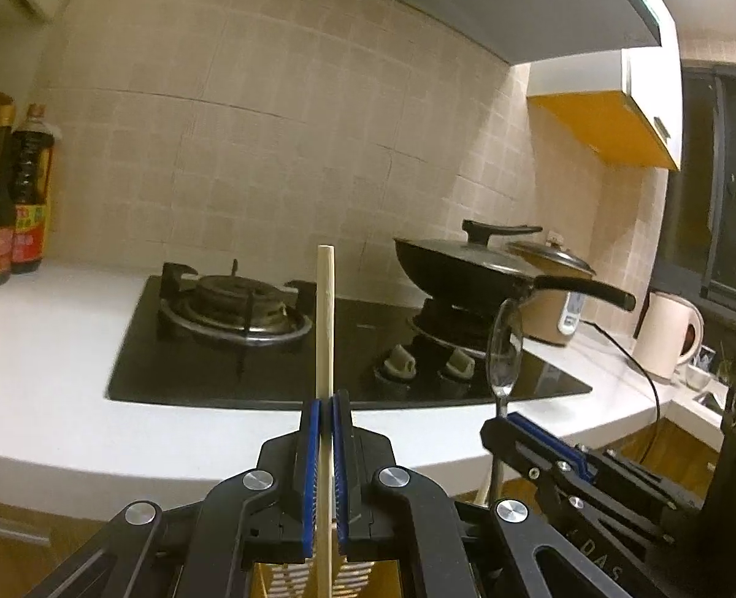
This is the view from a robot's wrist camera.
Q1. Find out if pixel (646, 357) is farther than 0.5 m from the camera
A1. yes

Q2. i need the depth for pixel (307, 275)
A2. about 0.83 m

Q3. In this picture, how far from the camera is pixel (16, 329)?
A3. about 0.28 m

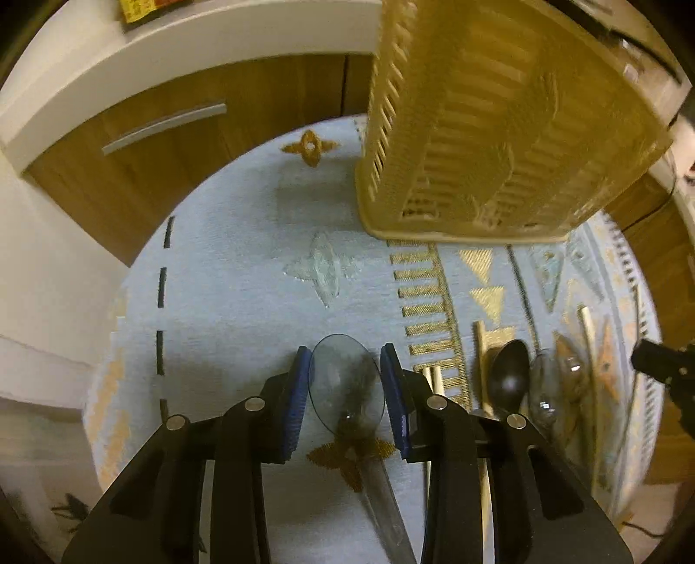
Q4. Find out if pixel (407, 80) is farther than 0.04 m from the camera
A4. yes

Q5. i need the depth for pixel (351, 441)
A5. about 0.12 m

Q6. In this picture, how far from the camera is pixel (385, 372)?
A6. about 0.11 m

